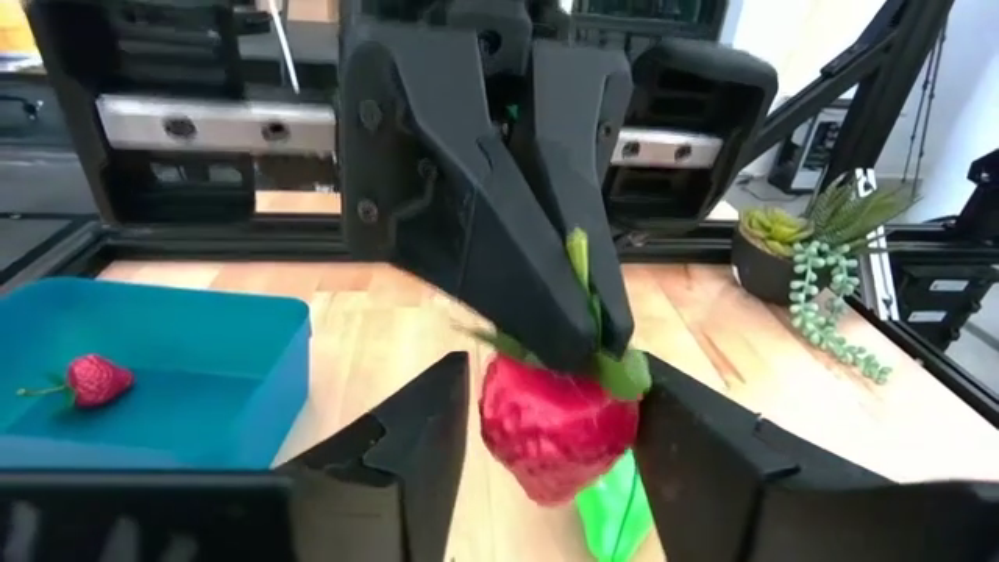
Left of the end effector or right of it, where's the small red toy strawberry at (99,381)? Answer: left
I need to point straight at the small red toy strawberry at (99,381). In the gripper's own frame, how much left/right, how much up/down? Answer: left: 26.4 cm; down: 10.7 cm
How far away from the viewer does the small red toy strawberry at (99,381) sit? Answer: about 31.2 cm
